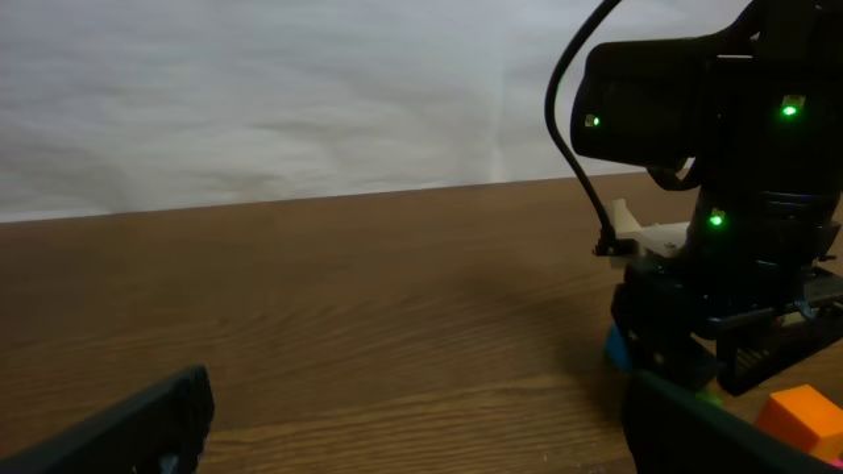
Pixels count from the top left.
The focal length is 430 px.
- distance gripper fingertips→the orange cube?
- The orange cube is 0.261 m away.
